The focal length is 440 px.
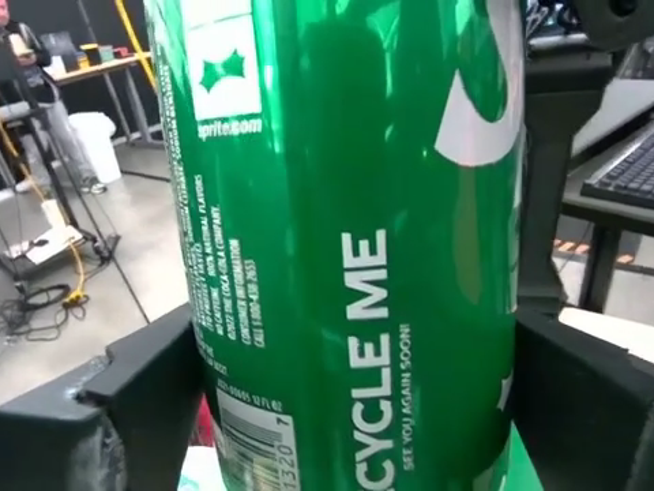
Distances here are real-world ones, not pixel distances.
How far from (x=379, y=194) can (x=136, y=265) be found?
304.4 centimetres

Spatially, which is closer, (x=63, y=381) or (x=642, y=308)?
(x=63, y=381)

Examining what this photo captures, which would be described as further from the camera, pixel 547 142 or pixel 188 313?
pixel 547 142

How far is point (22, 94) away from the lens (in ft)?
8.638

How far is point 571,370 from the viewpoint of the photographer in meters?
0.075

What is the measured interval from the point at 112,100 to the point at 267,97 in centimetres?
522.4

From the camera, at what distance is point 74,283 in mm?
2701

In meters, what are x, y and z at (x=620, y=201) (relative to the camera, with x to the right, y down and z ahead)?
(0.547, -0.083, 0.852)

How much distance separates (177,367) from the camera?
0.265 feet

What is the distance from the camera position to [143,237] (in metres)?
3.165

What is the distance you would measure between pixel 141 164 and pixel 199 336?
5157 millimetres

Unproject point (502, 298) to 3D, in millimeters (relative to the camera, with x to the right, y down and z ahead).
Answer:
(30, 9, 78)

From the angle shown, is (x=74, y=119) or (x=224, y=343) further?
(x=74, y=119)

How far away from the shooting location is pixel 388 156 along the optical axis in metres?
0.063

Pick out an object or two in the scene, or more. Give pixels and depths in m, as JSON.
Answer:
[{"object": "green can", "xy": [352, 232], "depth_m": 0.065}]

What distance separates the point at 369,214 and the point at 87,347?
8.171 feet

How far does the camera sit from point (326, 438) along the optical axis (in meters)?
0.073

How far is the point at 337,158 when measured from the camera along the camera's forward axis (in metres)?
0.063
